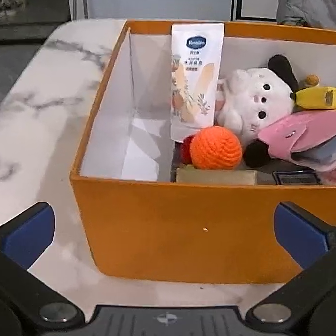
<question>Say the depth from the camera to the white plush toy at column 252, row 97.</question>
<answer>0.33 m.</answer>
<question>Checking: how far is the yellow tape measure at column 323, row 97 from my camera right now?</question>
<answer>0.30 m.</answer>
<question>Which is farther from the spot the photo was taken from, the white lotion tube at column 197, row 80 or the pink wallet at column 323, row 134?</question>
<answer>The white lotion tube.</answer>
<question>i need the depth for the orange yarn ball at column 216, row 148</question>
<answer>0.29 m.</answer>
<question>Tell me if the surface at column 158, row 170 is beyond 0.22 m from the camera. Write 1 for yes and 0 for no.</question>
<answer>1</answer>
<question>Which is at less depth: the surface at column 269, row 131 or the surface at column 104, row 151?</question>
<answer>The surface at column 104, row 151.</answer>
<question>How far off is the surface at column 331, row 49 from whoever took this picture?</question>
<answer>0.35 m.</answer>
